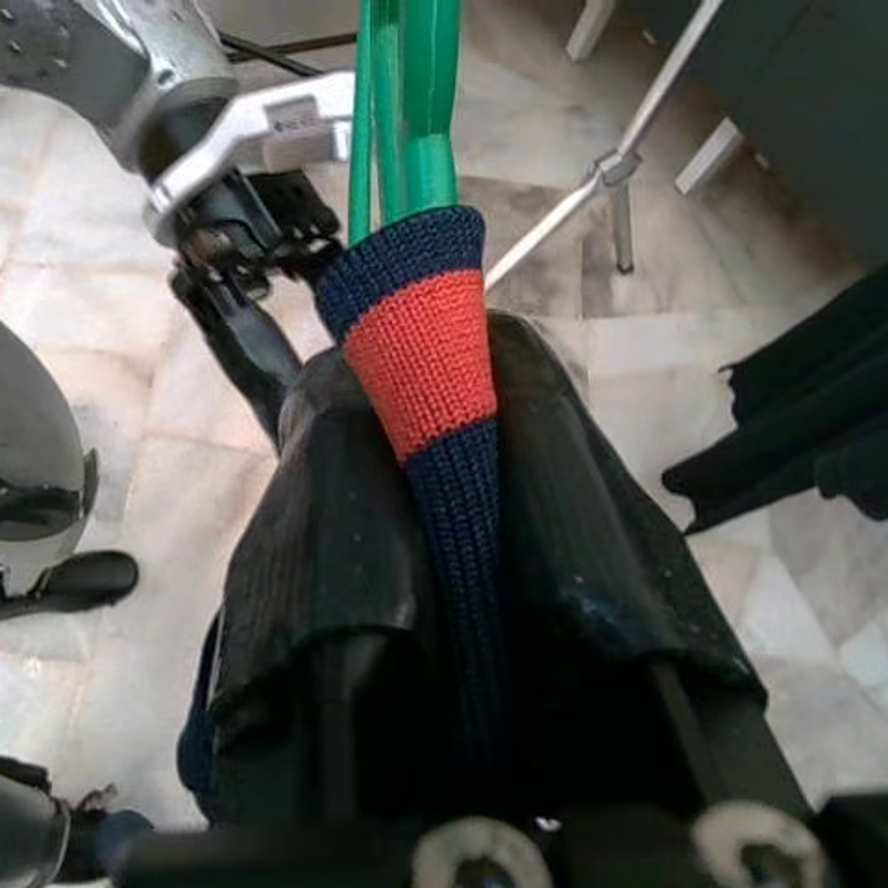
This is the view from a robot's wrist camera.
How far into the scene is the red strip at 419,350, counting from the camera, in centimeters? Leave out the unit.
6.3

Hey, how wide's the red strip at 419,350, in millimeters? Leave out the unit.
12

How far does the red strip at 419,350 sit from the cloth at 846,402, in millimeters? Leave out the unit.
916

